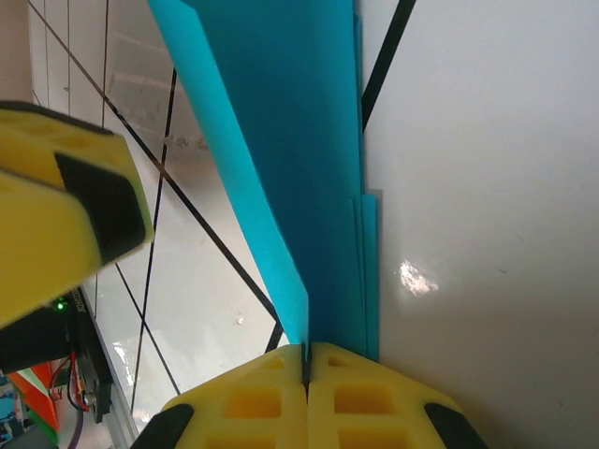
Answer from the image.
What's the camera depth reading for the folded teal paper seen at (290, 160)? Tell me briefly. Depth: 0.08 metres.
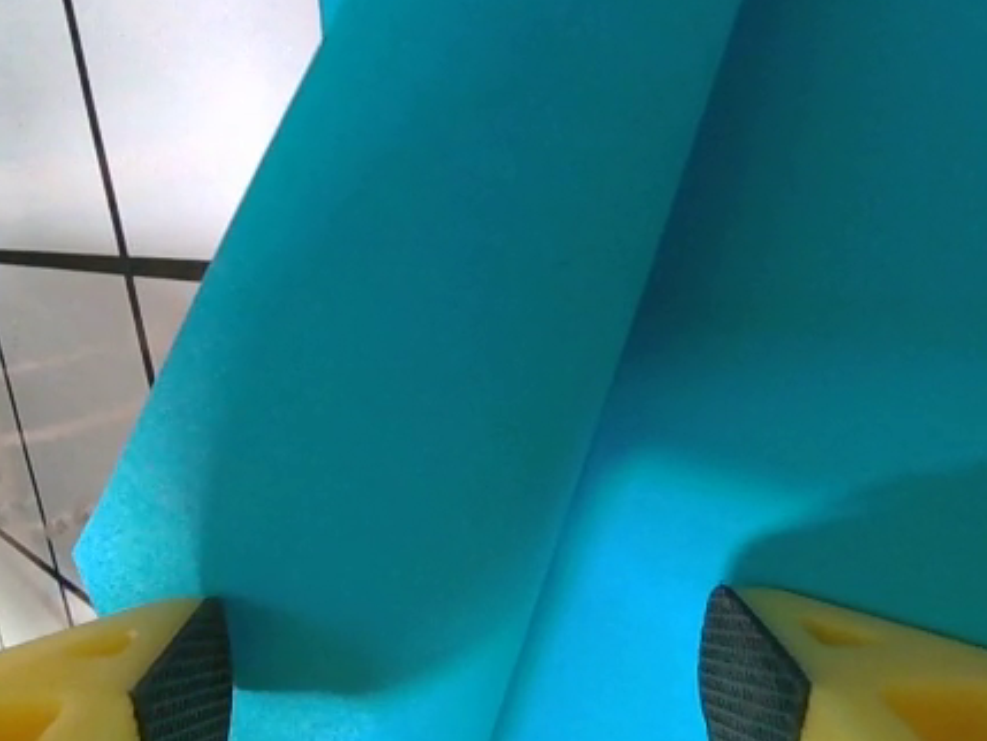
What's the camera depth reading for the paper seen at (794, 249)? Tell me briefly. Depth: 0.08 metres.
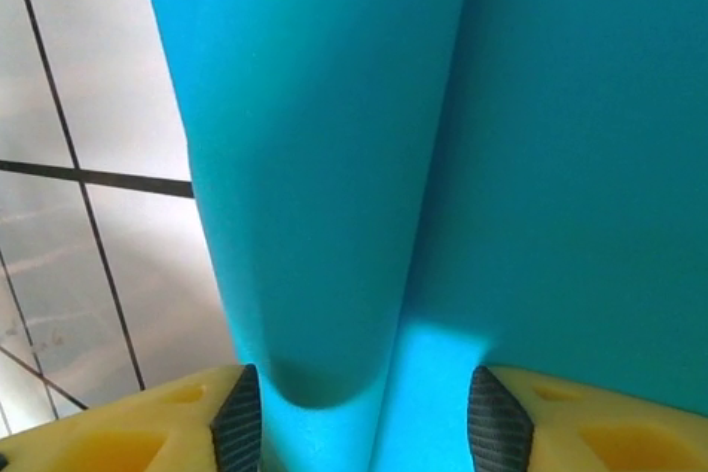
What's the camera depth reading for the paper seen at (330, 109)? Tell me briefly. Depth: 0.06 metres.
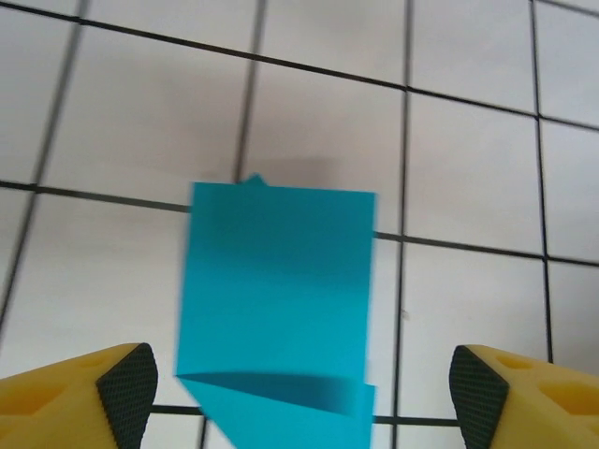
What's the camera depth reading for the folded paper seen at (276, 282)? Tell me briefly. Depth: 0.18 metres.
